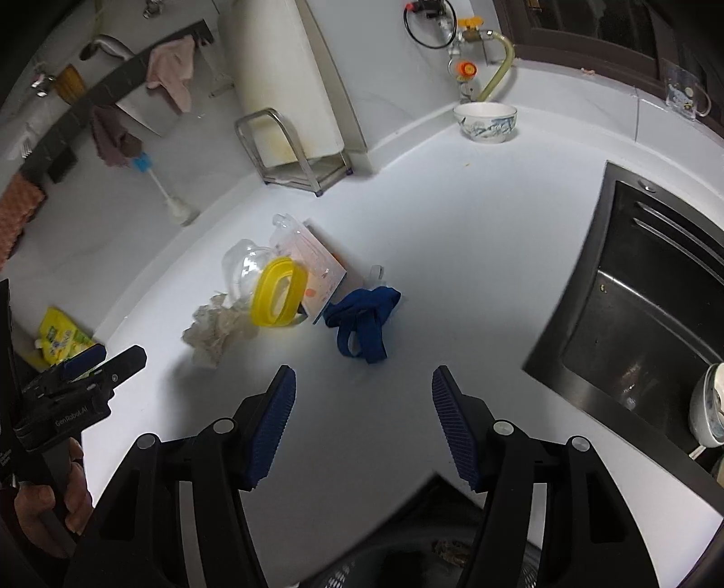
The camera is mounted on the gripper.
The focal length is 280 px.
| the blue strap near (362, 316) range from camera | 21.2 centimetres. |
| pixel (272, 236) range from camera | 34.4 centimetres. |
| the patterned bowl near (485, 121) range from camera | 33.5 centimetres. |
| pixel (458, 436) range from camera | 8.2 centimetres. |
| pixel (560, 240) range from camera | 22.8 centimetres. |
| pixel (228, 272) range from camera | 30.2 centimetres. |
